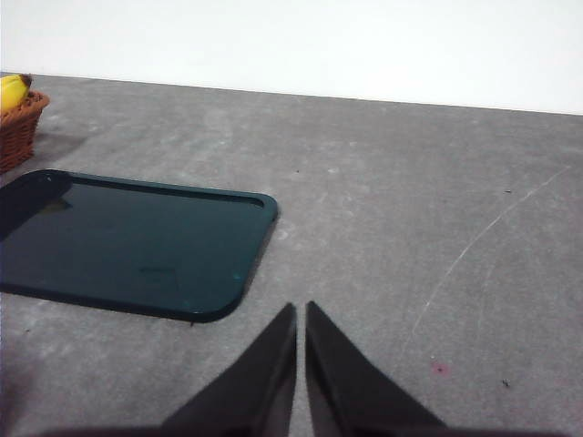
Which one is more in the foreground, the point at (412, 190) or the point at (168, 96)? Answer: The point at (412, 190).
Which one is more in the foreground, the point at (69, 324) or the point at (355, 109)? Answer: The point at (69, 324).
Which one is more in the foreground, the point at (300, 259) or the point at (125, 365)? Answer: The point at (125, 365).
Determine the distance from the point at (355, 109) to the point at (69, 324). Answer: 512 millimetres.
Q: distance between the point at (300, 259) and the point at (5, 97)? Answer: 353 millimetres.
